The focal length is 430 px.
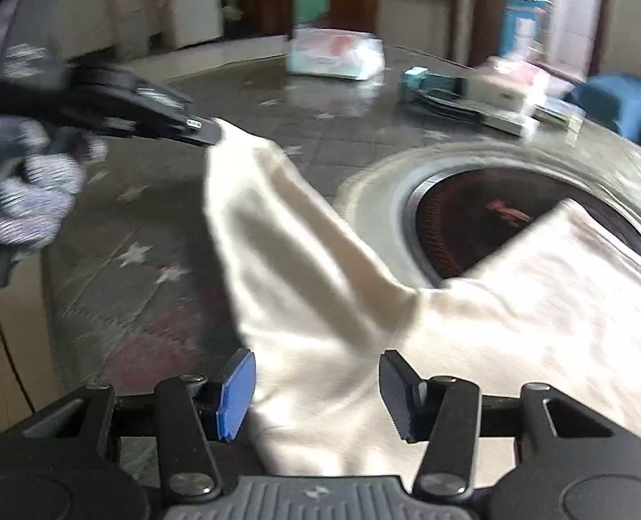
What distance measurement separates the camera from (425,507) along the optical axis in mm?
50

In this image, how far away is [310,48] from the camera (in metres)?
0.58

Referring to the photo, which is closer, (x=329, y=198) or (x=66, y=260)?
(x=66, y=260)

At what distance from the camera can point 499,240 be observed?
0.31 m

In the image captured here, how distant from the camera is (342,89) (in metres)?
0.56

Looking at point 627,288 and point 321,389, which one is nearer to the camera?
point 321,389

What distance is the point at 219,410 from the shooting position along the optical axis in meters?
0.09

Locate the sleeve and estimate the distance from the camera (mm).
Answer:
(294, 249), 263 mm

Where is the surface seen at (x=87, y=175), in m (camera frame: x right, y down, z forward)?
(-0.240, -0.087, 0.388)

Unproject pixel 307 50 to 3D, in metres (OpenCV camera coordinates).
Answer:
(-0.019, -0.312, 0.585)

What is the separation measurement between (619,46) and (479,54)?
37.38 inches

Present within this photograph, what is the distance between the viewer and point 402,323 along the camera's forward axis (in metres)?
0.23

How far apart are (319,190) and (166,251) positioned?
13.4 centimetres

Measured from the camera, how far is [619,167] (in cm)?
41.2

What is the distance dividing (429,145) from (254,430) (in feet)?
1.12

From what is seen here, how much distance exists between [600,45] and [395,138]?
1962 mm

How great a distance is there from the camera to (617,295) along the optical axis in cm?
25.1

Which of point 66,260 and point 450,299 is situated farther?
point 66,260
